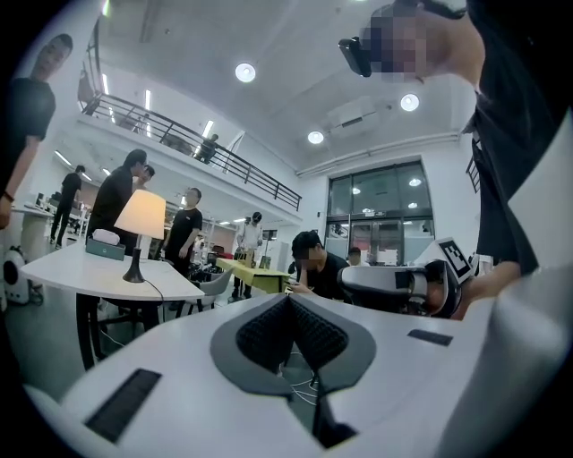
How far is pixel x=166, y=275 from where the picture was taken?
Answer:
571mm
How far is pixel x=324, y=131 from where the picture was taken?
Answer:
3917mm
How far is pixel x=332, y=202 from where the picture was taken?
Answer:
4991mm
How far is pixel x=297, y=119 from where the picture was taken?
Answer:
3776mm
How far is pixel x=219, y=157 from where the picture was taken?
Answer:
3472mm
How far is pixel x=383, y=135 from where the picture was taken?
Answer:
3357mm
